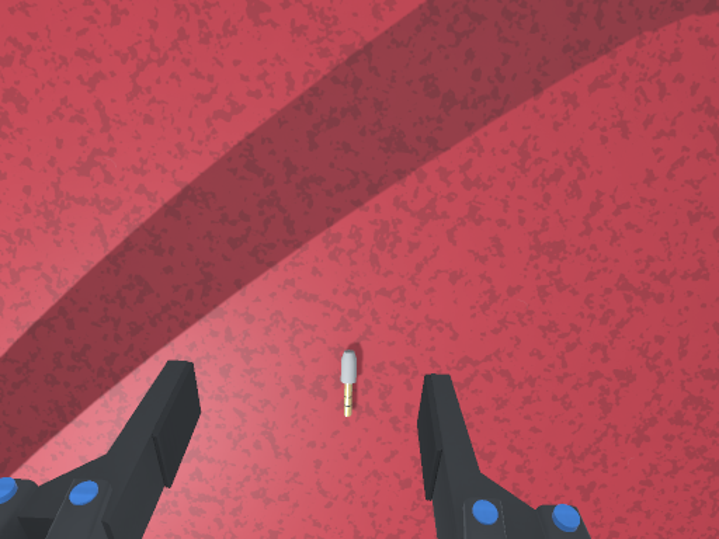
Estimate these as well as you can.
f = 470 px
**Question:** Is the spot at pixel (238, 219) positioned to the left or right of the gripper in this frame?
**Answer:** left

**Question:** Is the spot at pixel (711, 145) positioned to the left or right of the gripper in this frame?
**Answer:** right

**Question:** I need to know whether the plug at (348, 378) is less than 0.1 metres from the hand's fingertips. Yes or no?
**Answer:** no

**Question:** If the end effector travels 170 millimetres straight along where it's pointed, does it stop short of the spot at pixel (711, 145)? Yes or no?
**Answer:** yes

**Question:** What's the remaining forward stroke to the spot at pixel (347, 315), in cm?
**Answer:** 21.6 centimetres

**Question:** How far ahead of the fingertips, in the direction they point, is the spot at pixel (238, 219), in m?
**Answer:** 0.243 metres

